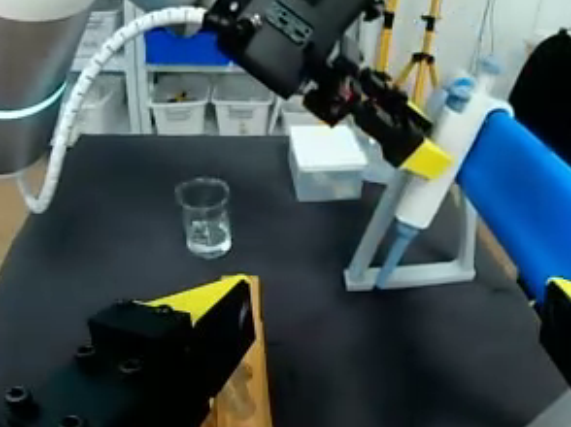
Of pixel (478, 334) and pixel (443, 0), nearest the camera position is pixel (478, 334).
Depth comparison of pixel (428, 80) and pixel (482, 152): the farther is pixel (428, 80).
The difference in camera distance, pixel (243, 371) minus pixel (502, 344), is -9.8 cm.
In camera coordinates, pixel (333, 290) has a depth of 48.6 cm.
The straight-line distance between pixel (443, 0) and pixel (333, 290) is 228.5 cm.
